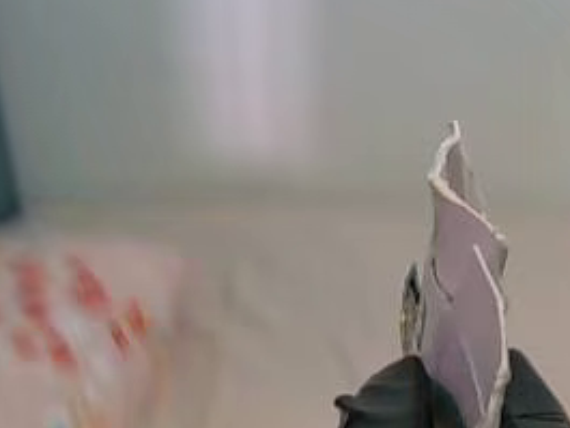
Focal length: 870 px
### Nearer to camera: the spot at [194, 386], or the spot at [41, 377]?
the spot at [41, 377]

### How far off is the spot at [525, 418] from whoever took this picture?
about 3.0 inches

### Find the depth of the spot at [239, 420].
about 32.7 inches

